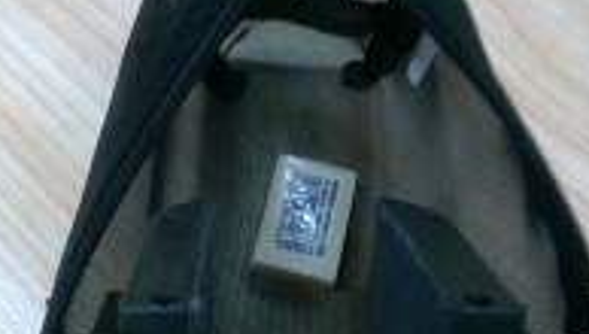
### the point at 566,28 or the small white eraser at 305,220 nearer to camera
small white eraser at 305,220

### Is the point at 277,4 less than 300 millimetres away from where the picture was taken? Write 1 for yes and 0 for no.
1

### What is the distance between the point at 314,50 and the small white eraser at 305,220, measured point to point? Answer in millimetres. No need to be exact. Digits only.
57

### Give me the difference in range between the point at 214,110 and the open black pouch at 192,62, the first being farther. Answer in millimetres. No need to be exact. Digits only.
78

